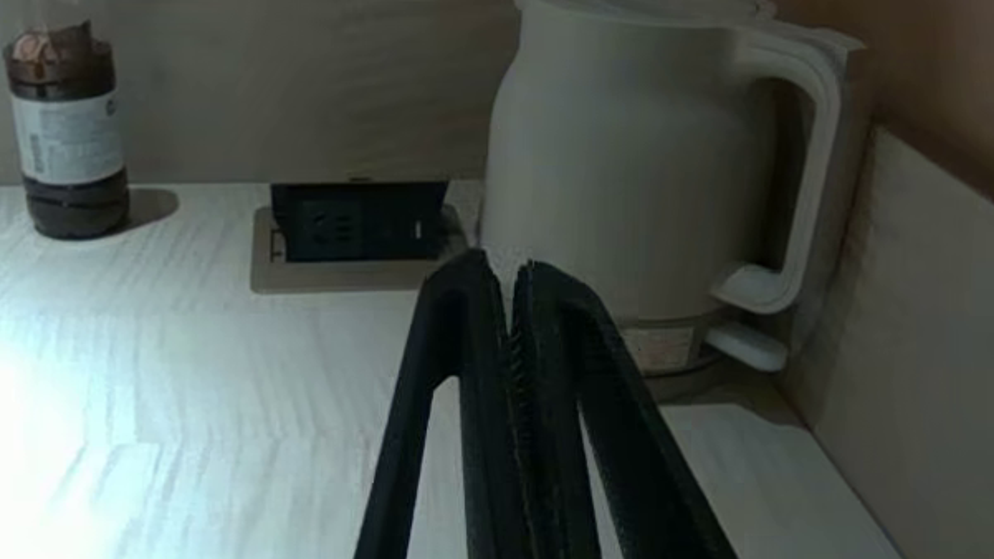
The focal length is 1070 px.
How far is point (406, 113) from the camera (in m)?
0.77
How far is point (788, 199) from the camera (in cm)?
50.6
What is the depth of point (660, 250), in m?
0.49
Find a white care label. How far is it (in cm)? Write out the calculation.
Location: (70, 149)
Endpoints: (18, 141), (120, 139)
Apparent size = √((120 - 18)² + (141 - 139)²) = 102 px
Physical size ≈ 6.1 cm
Distance = focal length · physical size / apparent size = 1070 · 6.1 / 102 = 64.0 cm
